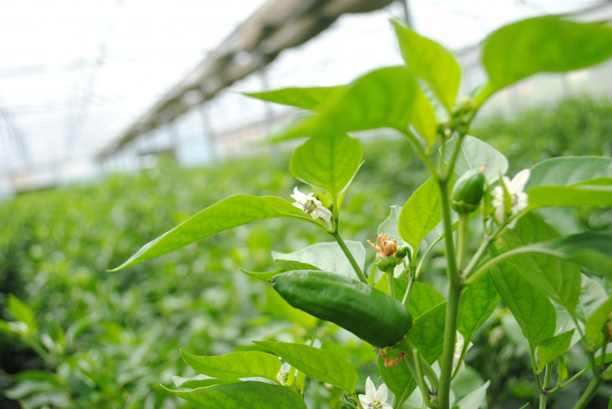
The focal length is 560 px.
A gripper closing on the young fruit at stem tip at x=468, y=191 needs an opening of about 1.2 cm.
Measured along its longest side, the green pepper at x=345, y=305 is about 6.3 cm.
